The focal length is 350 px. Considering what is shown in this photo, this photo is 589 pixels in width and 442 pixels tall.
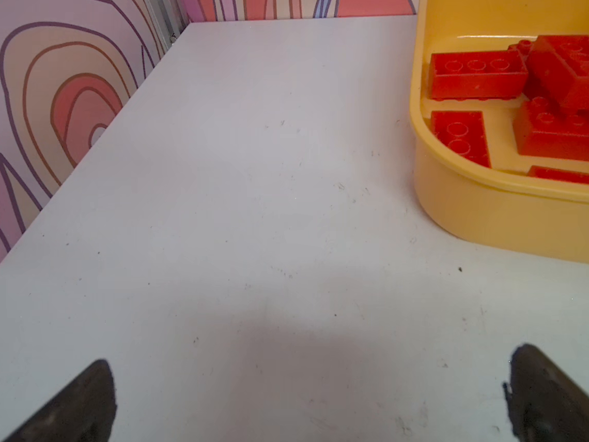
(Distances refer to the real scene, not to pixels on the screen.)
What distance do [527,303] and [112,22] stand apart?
18.03 inches

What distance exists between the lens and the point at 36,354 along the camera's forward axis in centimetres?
20.4

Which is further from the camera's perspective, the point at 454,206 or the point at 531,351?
the point at 454,206

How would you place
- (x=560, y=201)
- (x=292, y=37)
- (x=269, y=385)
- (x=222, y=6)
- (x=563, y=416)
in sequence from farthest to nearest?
(x=222, y=6)
(x=292, y=37)
(x=269, y=385)
(x=560, y=201)
(x=563, y=416)

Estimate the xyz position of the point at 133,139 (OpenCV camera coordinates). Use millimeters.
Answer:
(-147, -70, 306)

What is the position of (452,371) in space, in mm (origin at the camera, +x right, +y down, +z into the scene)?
(74, 65, 174)

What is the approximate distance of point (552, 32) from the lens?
0.300m

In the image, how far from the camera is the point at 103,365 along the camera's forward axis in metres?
0.087

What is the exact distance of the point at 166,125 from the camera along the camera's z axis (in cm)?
31.2

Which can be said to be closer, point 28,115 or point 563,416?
point 563,416

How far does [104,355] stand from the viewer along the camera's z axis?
19.9 centimetres

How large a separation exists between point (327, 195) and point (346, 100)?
0.330 ft

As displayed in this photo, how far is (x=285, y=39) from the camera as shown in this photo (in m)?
0.373

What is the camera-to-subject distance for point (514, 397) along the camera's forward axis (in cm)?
9.4

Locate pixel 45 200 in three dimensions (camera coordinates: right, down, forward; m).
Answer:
(-0.246, -0.020, 0.334)

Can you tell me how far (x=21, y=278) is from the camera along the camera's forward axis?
0.769 ft

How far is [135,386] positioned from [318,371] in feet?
0.315

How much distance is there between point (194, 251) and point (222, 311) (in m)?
0.047

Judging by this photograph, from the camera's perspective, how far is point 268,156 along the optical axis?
27.0cm

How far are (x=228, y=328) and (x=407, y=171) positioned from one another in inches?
6.01

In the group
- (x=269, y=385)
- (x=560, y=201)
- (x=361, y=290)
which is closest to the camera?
(x=560, y=201)

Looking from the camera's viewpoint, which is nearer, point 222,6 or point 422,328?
point 422,328

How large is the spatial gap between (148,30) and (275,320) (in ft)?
1.366
